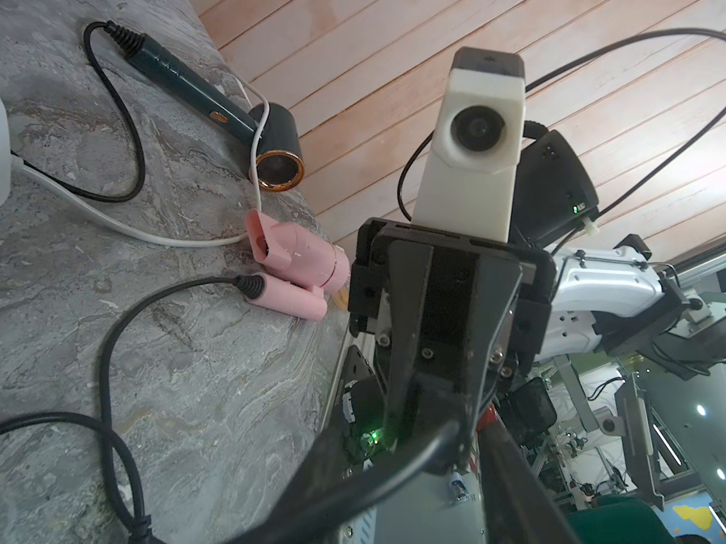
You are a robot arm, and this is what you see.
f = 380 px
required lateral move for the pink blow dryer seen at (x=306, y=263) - left
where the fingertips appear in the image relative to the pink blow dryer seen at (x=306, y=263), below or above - below
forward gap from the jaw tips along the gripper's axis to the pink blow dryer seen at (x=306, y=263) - 33 cm
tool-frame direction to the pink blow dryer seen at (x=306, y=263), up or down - down
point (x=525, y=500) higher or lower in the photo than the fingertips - lower
